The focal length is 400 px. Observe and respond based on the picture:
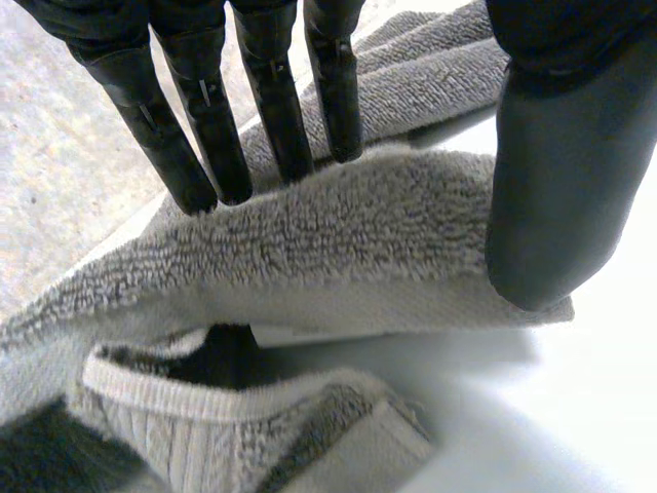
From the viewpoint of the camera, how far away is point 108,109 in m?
0.58

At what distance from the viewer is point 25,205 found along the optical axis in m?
0.54

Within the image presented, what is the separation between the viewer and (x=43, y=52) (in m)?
0.52

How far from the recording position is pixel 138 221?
23.34 inches

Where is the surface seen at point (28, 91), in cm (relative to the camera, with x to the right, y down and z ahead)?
(-39.3, -20.6, 52.1)

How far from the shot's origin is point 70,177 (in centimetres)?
56.4

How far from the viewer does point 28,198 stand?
0.54 m

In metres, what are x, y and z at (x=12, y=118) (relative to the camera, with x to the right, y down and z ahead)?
(-0.410, -0.170, 0.517)

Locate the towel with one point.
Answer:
[349,235]

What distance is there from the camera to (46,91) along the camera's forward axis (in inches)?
20.97

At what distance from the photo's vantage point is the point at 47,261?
56.5 centimetres

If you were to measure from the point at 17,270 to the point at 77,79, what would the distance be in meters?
0.28

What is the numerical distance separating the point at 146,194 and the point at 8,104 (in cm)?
19.7

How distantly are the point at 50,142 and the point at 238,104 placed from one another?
11.23 inches

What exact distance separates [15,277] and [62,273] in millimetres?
53
